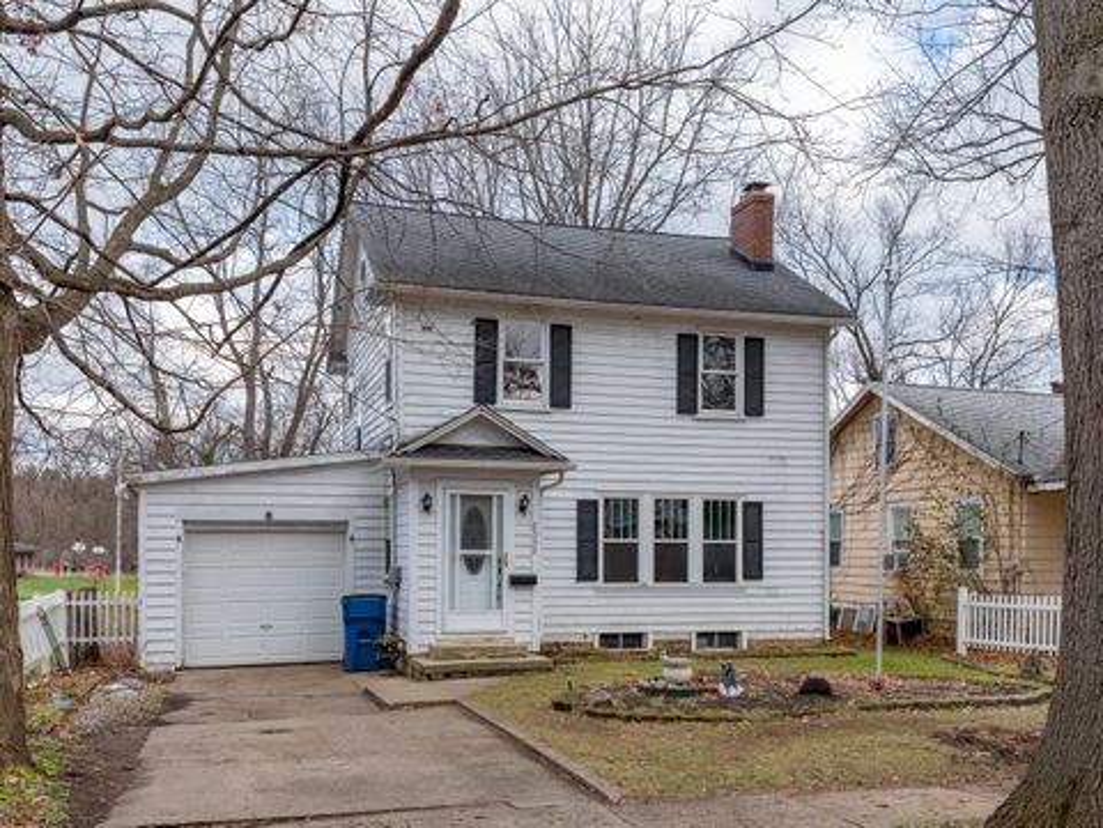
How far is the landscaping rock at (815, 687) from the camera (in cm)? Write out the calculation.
Edge pixels: (798, 688), (833, 691)
Real span: about 38.8 cm
Apparent span = sqrt((833 - 798)^2 + (691 - 688)^2) = 35 px
Focal length: about 1060 px
Depth = focal length * real span / apparent span = 1060 * 38.8 / 35 = 1175.1 cm
